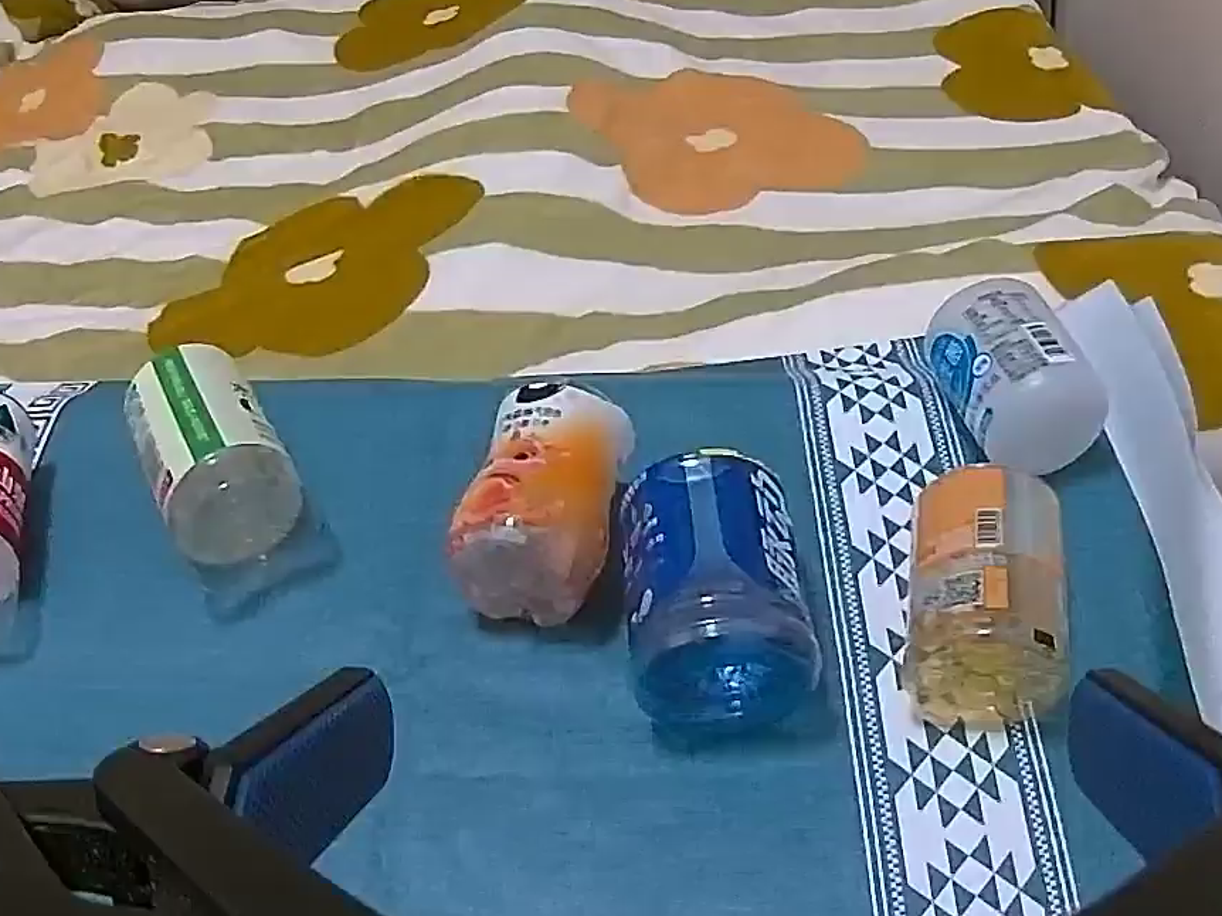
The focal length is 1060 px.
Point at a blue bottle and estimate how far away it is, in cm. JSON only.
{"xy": [725, 654], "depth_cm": 34.1}
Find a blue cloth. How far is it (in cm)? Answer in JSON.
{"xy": [536, 827], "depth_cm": 34.5}
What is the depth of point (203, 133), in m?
1.09
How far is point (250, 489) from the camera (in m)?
0.41
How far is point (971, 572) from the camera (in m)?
0.35
